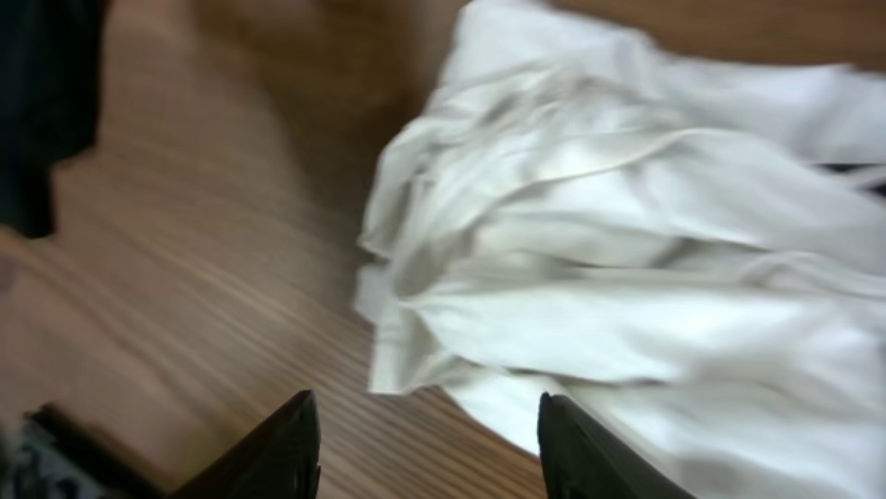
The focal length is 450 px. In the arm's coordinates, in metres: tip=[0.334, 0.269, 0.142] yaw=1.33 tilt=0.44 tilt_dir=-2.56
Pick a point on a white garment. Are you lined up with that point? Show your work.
White garment: at (638, 165)
Where the gripper would land: (502, 323)
Gap right in the picture ~ 0.044 m
Gap up in the picture ~ 0.055 m
Picture right, in the arm's axes = (cos(yaw), sin(yaw)) = (cos(1.33), sin(1.33)) = (0.238, 0.971)
Picture up, in the arm's axes = (-sin(yaw), cos(yaw)) = (-0.971, 0.238)
Move = gap right * picture right + gap up * picture up = 0.044 * (0.238, 0.971) + 0.055 * (-0.971, 0.238) = (-0.043, 0.056) m
Goal = tip + move = (0.334, 0.269) + (-0.043, 0.056) = (0.291, 0.325) m
Length of the move = sqrt((-0.043)**2 + 0.056**2) = 0.071 m
Lined up (within 0.02 m)? 0.071 >= 0.02, so no
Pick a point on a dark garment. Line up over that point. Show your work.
Dark garment: at (50, 28)
Where the gripper would land: (502, 323)
Gap right in the picture ~ -0.336 m
Gap up in the picture ~ 0.156 m
Picture right, in the arm's axes = (cos(yaw), sin(yaw)) = (cos(1.33), sin(1.33)) = (0.238, 0.971)
Picture up, in the arm's axes = (-sin(yaw), cos(yaw)) = (-0.971, 0.238)
Move = gap right * picture right + gap up * picture up = -0.336 * (0.238, 0.971) + 0.156 * (-0.971, 0.238) = (-0.231, -0.289) m
Goal = tip + move = (0.334, 0.269) + (-0.231, -0.289) = (0.103, -0.020) m
Length of the move = sqrt((-0.231)**2 + (-0.289)**2) = 0.370 m
Lined up before the move (within 0.02 m)? 0.370 >= 0.02, so no
